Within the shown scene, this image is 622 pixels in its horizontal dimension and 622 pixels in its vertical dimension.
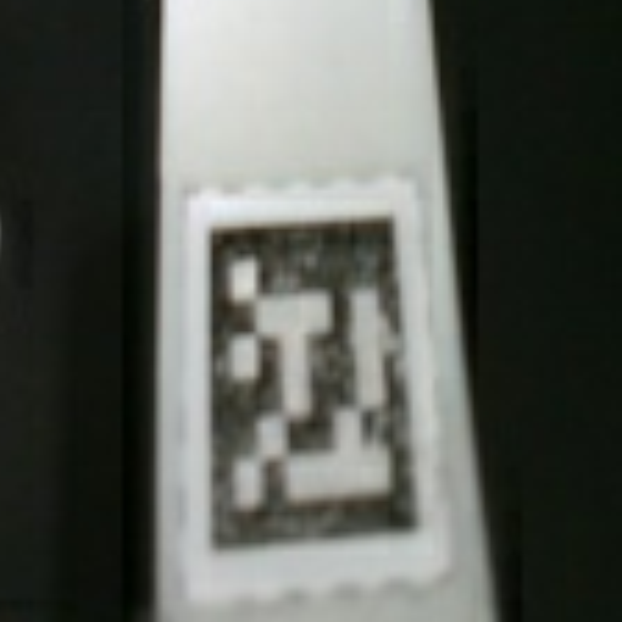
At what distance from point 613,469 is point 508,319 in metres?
0.017

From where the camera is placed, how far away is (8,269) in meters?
0.119

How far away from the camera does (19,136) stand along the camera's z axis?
12.4cm

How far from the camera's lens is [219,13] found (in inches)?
3.40

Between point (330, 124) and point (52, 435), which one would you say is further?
point (52, 435)

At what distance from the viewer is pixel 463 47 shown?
13.2cm

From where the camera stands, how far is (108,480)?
0.111m

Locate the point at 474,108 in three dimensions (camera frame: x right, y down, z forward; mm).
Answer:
(24, -17, 129)

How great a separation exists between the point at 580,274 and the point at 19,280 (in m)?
0.077

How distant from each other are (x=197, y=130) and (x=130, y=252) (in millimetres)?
35

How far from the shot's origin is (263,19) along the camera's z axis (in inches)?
3.36

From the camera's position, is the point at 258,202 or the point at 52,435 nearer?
the point at 258,202

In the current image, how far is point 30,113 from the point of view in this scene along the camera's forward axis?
0.126 metres

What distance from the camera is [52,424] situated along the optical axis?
11.3 cm

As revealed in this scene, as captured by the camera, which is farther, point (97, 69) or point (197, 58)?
point (97, 69)

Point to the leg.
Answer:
(319,280)

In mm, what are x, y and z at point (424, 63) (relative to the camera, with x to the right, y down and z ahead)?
(11, -14, 85)
